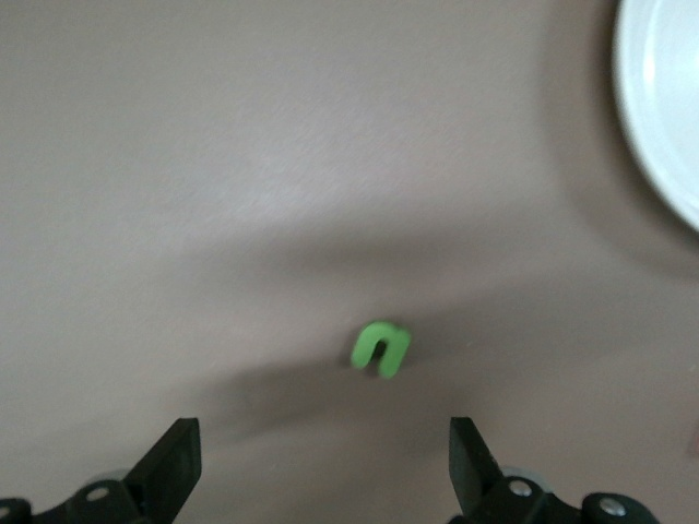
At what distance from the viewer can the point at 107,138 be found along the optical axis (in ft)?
0.63

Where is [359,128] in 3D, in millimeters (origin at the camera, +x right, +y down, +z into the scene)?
(3, -64, 195)

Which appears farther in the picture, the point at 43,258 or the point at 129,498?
the point at 43,258

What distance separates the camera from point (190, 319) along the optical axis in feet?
0.67

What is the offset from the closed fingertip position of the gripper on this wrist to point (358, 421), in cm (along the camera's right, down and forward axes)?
(1.3, 1.6, 5.0)

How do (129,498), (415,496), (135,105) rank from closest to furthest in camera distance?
(129,498) → (135,105) → (415,496)

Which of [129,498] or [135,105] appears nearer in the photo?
[129,498]

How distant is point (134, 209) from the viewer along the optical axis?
0.641 ft

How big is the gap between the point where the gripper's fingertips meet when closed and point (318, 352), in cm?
4.9

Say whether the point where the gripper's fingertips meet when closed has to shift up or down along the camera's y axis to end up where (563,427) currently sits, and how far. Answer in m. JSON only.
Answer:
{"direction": "down", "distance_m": 0.022}

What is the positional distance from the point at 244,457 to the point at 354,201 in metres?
0.14

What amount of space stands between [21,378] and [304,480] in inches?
5.81

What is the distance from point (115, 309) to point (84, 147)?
0.249 ft

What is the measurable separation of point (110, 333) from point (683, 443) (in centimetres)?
30.1

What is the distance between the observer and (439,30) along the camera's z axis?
191mm

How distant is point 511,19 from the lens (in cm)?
19.2

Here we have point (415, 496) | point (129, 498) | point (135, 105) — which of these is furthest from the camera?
point (415, 496)

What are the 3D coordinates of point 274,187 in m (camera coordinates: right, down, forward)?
(-0.036, -0.037, 0.197)

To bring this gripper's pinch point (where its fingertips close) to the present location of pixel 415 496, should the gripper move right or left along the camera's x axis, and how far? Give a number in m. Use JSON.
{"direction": "right", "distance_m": 0.043}

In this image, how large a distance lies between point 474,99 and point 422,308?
0.10 m

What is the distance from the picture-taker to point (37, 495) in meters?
0.21

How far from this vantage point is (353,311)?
0.21 meters

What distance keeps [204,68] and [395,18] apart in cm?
8.9

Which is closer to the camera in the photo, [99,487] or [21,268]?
[99,487]

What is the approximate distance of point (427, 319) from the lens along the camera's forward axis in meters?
0.21

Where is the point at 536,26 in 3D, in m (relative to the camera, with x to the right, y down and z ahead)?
(0.085, -0.111, 0.193)

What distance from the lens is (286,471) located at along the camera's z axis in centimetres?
21.6
